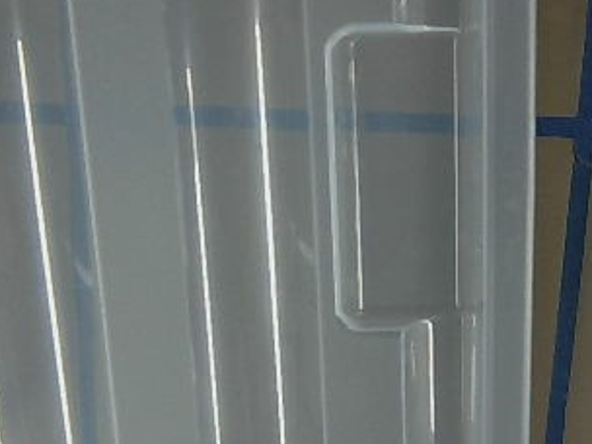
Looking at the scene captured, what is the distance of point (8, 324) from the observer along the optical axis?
459 mm

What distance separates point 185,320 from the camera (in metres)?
0.456

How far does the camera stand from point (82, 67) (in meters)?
0.424

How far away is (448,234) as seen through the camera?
0.439 m

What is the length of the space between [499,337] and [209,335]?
230mm

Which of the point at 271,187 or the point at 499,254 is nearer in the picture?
the point at 499,254

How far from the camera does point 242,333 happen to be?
458 mm

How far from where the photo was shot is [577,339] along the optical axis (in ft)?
1.491

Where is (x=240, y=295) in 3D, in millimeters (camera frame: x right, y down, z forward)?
(-27, 36, 452)

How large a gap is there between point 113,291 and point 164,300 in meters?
0.025

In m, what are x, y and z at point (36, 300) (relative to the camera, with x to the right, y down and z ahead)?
(-0.126, 0.038, 0.455)

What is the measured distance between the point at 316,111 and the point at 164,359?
0.147 metres

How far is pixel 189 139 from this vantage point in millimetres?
432

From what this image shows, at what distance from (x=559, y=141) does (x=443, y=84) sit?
64 mm

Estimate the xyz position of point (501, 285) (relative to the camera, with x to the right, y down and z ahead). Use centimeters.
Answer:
(5.7, 1.8, 25.0)

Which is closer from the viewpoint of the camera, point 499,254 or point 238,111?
point 499,254

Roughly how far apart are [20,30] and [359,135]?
0.161 m

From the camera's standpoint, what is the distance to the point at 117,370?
0.465 meters

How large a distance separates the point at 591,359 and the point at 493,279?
0.236 meters

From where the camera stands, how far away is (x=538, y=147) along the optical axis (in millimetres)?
429

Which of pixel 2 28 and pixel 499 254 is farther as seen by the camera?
pixel 2 28
